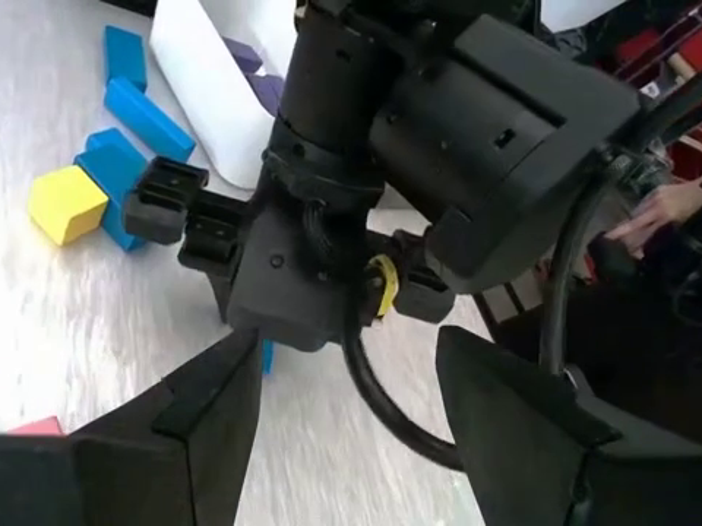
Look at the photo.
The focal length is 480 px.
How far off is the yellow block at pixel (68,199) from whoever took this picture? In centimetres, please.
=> It's about 27.1 cm away.
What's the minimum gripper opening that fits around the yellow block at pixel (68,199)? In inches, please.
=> 1.6 in
